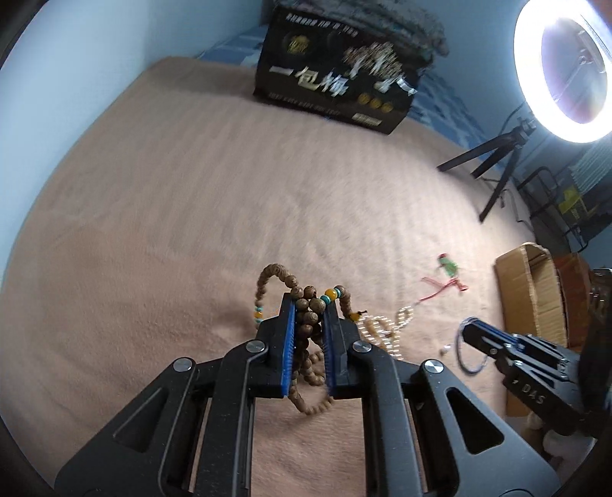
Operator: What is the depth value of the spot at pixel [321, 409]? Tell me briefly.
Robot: Roughly 14.8 cm.
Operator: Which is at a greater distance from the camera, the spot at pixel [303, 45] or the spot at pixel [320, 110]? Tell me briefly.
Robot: the spot at pixel [320, 110]
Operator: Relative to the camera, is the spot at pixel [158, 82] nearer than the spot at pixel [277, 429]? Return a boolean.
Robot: false
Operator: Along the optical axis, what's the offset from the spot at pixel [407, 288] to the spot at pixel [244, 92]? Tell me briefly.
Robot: 8.0 cm more distance.
